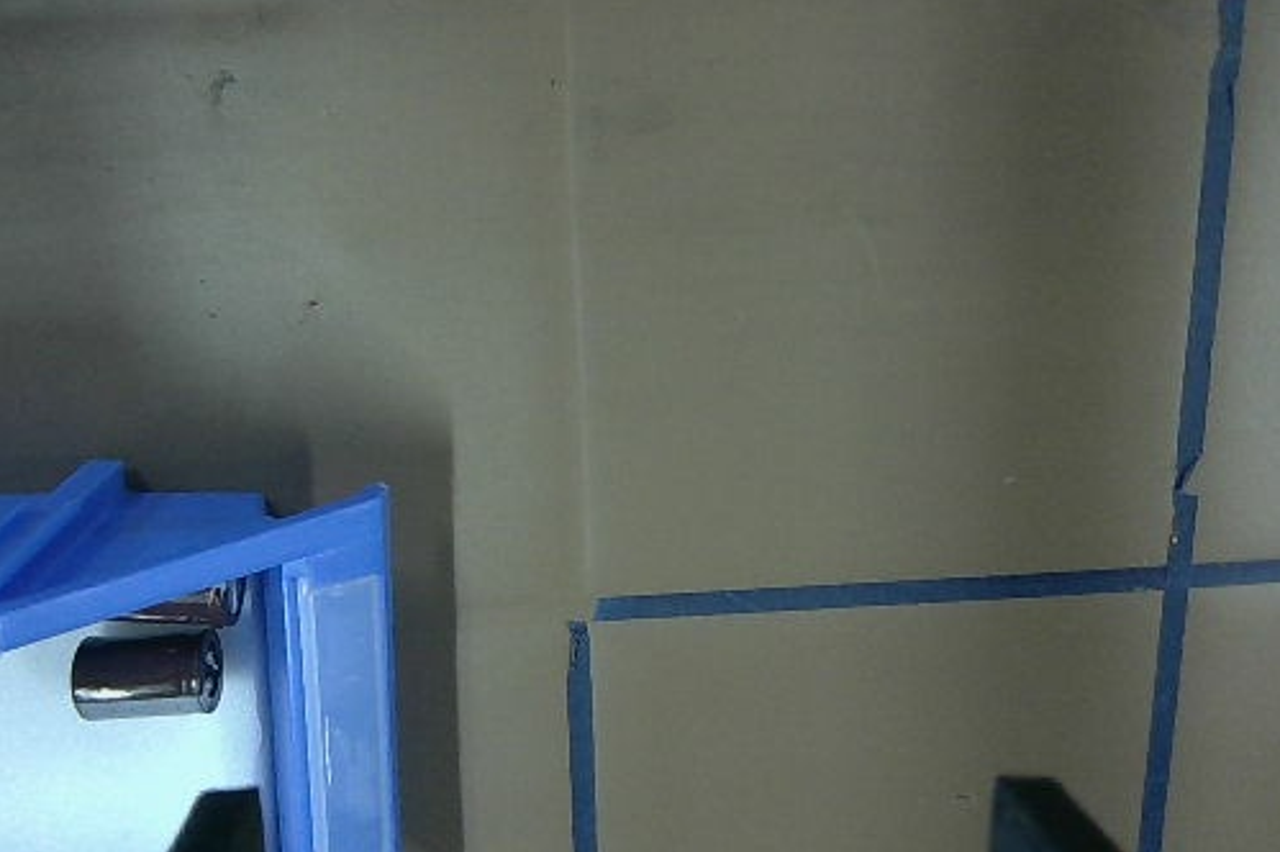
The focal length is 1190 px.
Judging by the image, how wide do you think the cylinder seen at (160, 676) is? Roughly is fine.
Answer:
About 3 centimetres.
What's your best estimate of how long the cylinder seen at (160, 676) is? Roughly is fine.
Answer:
About 5 centimetres.
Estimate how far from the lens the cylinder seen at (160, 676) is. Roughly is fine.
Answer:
About 42 centimetres.
